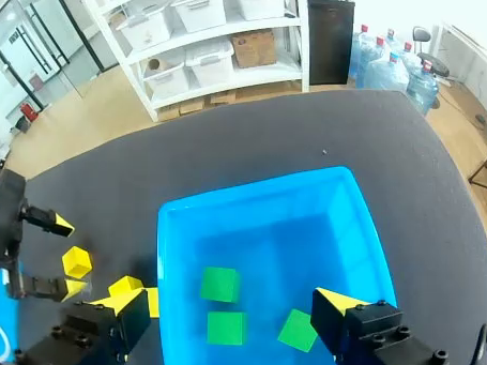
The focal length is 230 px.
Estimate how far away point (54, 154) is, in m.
1.756
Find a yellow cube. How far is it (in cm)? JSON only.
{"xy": [77, 265], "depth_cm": 23.7}
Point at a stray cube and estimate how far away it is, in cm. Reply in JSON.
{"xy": [221, 285], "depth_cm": 18.9}
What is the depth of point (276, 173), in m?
0.267
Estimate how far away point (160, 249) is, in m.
0.175
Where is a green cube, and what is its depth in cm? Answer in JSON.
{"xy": [299, 333], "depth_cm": 15.8}
